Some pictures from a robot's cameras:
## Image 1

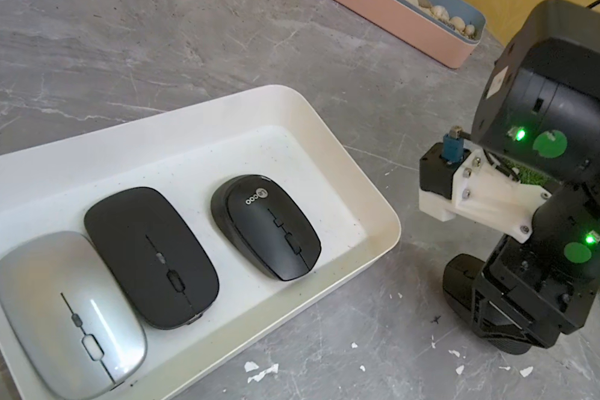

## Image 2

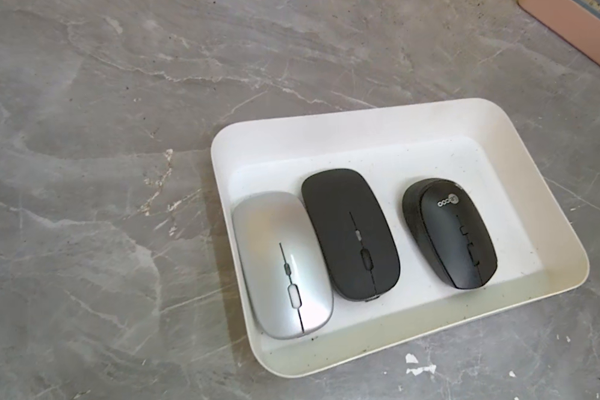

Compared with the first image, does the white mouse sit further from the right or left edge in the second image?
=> left
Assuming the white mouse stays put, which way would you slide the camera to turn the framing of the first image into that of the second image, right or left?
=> left
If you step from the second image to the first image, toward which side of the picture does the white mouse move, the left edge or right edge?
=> left edge
